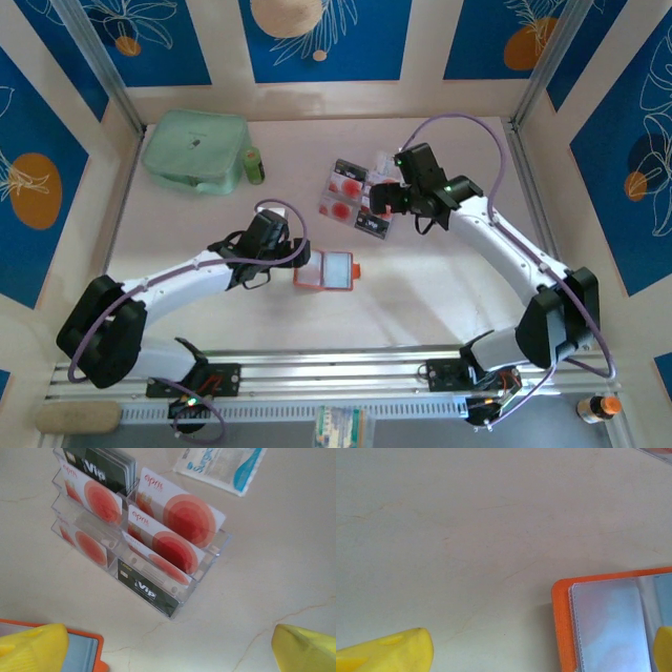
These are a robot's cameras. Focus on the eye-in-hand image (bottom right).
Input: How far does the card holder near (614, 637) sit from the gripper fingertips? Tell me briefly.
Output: The straight-line distance between the gripper tips and the card holder near (614, 637) is 0.077 meters.
